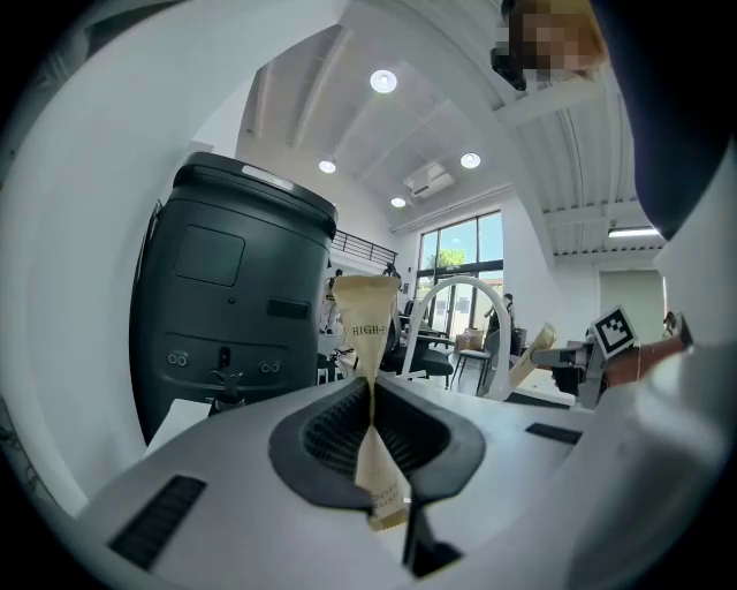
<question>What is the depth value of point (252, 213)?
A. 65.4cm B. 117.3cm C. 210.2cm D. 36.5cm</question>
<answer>D</answer>
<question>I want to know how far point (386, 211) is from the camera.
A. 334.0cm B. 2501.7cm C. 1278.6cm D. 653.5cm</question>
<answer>D</answer>
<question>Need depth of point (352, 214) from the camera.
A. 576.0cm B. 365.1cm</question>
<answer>A</answer>
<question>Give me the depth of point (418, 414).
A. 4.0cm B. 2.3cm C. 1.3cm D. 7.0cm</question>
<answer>D</answer>
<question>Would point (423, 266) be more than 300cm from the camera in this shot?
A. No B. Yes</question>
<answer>B</answer>
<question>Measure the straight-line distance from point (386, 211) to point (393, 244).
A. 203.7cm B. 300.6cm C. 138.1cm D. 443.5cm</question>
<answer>C</answer>
